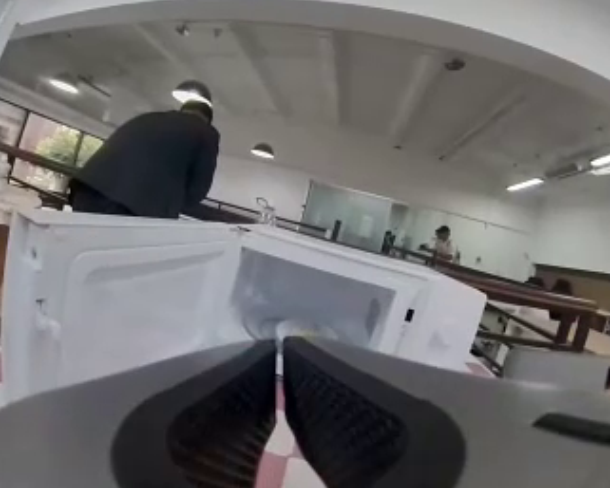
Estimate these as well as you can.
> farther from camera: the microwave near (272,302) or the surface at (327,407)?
microwave near (272,302)
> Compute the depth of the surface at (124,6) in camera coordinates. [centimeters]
129.9
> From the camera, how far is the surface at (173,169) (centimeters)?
98.1
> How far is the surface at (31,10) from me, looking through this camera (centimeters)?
142.2
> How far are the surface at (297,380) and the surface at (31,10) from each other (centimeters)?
363.9
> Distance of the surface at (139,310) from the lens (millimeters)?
267
